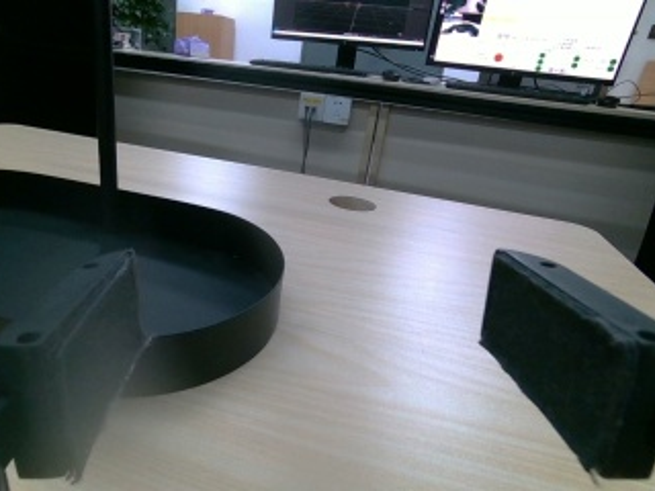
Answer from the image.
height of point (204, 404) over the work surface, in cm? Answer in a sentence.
Its height is 0.0 centimeters.
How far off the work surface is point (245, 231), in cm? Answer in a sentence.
Its height is 2.5 centimeters.
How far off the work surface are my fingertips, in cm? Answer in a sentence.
The tips are 8.4 centimeters up.
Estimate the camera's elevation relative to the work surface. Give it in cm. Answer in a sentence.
It's 13.5 centimeters up.
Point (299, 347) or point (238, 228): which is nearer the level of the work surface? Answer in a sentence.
Point (299, 347) is lower.
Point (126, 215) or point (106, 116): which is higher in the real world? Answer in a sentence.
It's point (106, 116).
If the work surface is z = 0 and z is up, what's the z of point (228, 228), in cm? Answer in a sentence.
Its height is 2.3 centimeters.
